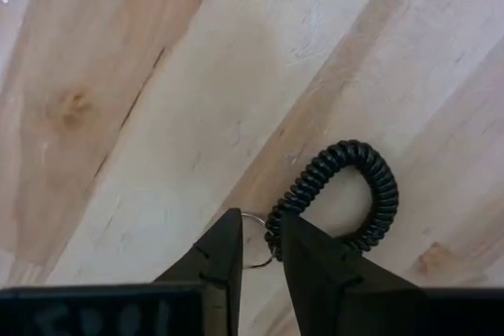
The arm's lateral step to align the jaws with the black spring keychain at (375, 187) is 4 cm right.
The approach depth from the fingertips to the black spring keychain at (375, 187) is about 1 cm.
